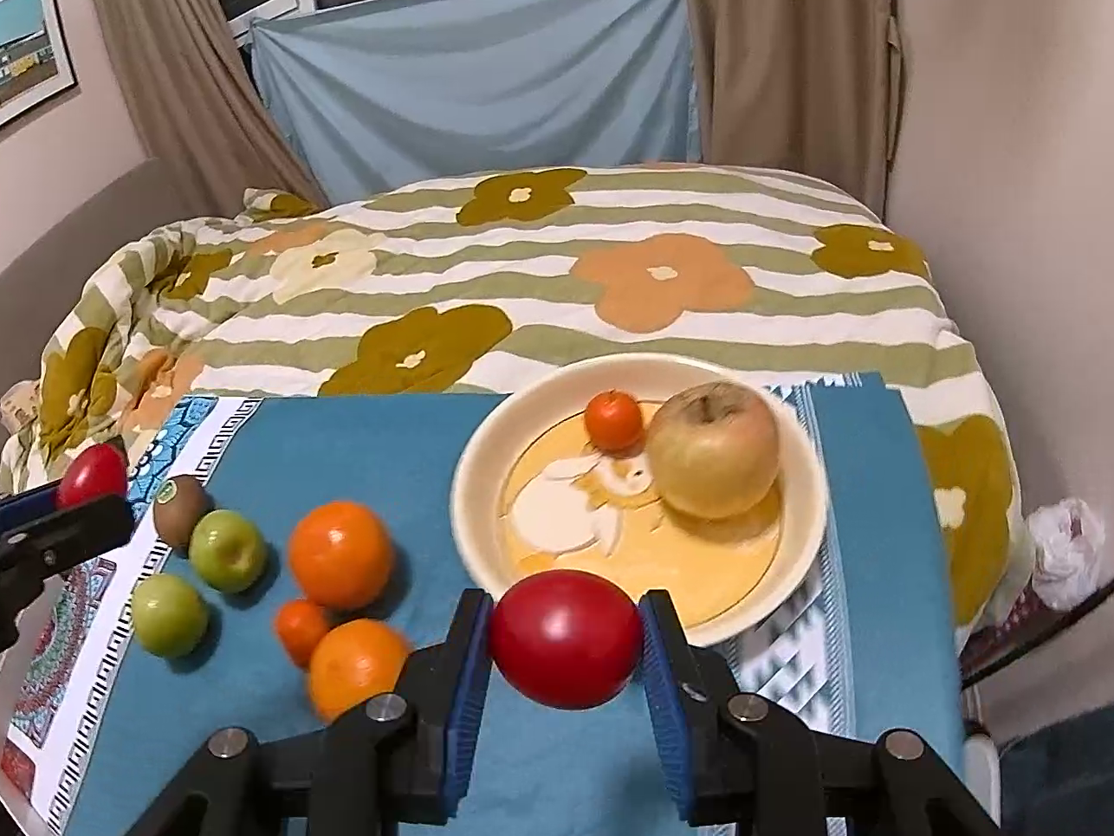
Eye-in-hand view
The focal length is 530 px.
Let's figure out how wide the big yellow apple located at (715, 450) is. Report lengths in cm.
6.7
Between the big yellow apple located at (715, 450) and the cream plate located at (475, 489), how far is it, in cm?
13.3
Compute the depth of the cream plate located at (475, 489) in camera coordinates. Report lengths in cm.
29.5
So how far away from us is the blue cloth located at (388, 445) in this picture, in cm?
37.1
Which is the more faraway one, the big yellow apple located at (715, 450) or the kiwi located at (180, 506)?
kiwi
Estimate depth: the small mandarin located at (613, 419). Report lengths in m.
0.310
